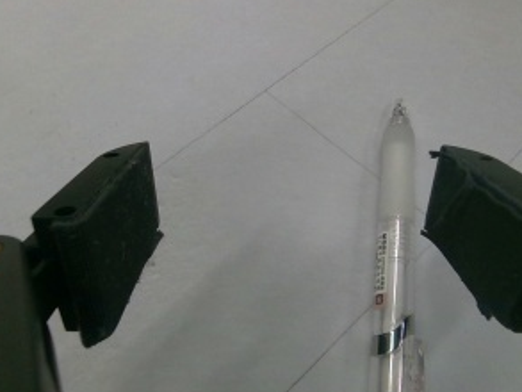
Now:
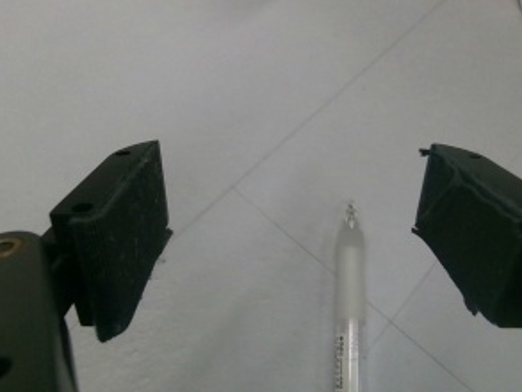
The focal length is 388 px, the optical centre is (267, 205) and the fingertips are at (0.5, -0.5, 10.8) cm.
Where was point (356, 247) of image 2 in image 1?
[405, 144]
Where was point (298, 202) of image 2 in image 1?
[338, 104]
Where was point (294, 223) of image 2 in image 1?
[333, 126]
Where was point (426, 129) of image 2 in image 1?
[493, 35]
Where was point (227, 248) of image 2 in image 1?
[255, 148]
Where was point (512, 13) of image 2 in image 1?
out of view
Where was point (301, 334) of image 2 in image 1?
[337, 237]
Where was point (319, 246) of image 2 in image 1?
[361, 149]
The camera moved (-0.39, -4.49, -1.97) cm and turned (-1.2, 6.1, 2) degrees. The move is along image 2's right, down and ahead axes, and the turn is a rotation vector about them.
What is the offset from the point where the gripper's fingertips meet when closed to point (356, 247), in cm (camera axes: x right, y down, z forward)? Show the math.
Match in image 1: (405, 144)
Lens distortion: small
Corrected for the turn = (405, 144) rotated by (1.2, -6.1, -2) degrees = (358, 134)
Shift in y = 134 - 247 = -113 px
Pixels from centre = 134 - 205 = -71 px
Depth = (focal length * move down - pixels from centre * move ahead) / shift = (388 * (-4.49) - (-71) * (-1.97)) / (-113) = (-1742.12 - 139.87) / (-113) = -1881.99 / (-113) = 16.7 cm
Right of the camera = (x - centre x) * depth / focal length = (356 - 267) * 16.7 / 388 = 3.8 cm
Down from the camera = (y - centre y) * depth / focal length = (247 - 205) * 16.7 / 388 = 1.8 cm
From the fingertips = (right, down, depth) - fingertips = (3.8, 1.8, 16.7) - (0.5, -0.5, 10.8) = (3.3, 2.3, 5.9) cm
Would the fingertips close on that exact spot? no
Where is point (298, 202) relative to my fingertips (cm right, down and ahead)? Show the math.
Match in image 1: (338, 104)
Lens distortion: small
Corrected for the turn = (338, 104) rotated by (1.2, -6.1, -2) degrees = (293, 95)
Shift in y = 95 - 202 = -107 px
Pixels from centre = 95 - 205 = -110 px
Depth = (focal length * move down - pixels from centre * move ahead) / shift = (388 * (-4.49) - (-110) * (-1.97)) / (-107) = (-1742.12 - 216.7) / (-107) = -1958.82 / (-107) = 18.3 cm
Right of the camera = (x - centre x) * depth / focal length = (298 - 267) * 18.3 / 388 = 1.5 cm
Down from the camera = (y - centre y) * depth / focal length = (202 - 205) * 18.3 / 388 = -0.1 cm
From the fingertips = (right, down, depth) - fingertips = (1.5, -0.1, 18.3) - (0.5, -0.5, 10.8) = (1.0, 0.4, 7.5) cm
Would the fingertips close on that exact spot? no
